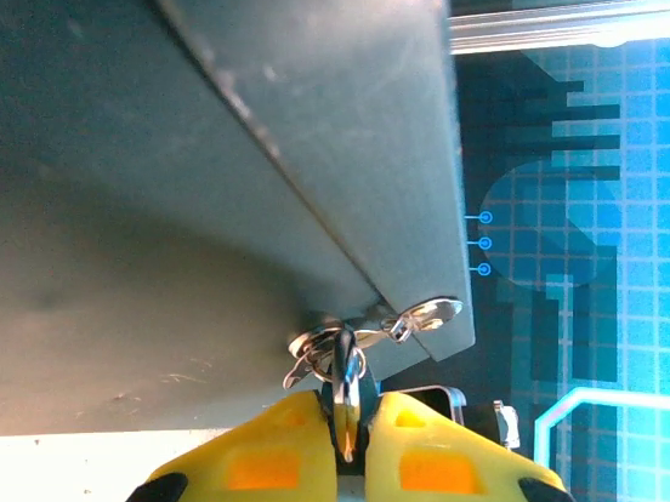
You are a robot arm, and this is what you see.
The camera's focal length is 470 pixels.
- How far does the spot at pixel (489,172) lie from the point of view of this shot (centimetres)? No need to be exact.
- Approximately 68 centimetres
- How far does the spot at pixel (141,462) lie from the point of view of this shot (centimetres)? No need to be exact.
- Approximately 19 centimetres
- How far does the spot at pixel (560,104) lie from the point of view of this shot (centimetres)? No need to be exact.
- Approximately 66 centimetres
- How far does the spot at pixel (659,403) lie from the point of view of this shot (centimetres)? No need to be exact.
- Approximately 57 centimetres
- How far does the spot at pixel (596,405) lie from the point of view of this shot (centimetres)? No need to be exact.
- Approximately 59 centimetres
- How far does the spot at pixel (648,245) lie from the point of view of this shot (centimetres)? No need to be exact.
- Approximately 60 centimetres
